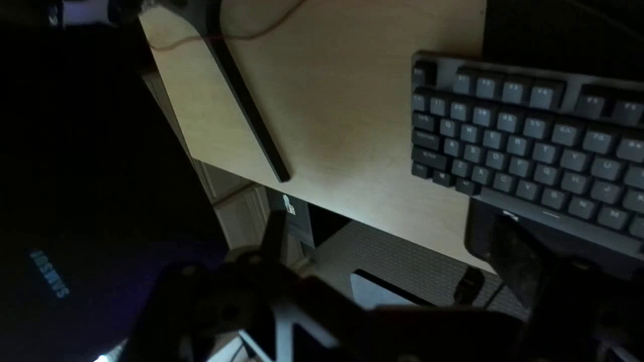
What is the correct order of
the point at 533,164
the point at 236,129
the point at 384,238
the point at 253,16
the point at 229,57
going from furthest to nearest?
the point at 384,238, the point at 236,129, the point at 229,57, the point at 253,16, the point at 533,164

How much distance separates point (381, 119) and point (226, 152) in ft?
1.30

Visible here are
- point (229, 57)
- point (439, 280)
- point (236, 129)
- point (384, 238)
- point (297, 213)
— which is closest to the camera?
point (229, 57)

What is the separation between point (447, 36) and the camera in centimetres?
31.2

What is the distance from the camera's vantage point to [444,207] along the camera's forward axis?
1.332 feet

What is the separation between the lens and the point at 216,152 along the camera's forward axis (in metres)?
0.74

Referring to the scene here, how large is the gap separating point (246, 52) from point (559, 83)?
40.0cm

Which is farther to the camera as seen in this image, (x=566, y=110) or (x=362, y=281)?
(x=362, y=281)

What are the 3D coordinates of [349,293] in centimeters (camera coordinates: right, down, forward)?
(16.7, 67.9, 226.8)

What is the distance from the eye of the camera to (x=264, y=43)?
485 millimetres

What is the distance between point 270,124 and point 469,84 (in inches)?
13.51

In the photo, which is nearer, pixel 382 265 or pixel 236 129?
pixel 236 129

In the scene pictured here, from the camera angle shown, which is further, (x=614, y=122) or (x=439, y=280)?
(x=439, y=280)

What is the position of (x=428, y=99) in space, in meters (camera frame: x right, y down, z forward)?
(0.091, -0.072, 0.318)

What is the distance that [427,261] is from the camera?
1.56 m

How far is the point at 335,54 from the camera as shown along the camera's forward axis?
0.41 meters

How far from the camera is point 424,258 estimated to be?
156.4cm

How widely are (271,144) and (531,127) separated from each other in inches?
15.53

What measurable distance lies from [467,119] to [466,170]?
5.1 cm

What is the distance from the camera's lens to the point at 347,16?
0.37 metres

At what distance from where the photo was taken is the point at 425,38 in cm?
32.6

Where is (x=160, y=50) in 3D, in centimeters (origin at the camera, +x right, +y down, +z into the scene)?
(-30.3, -25.0, 69.4)

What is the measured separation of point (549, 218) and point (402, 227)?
194 mm
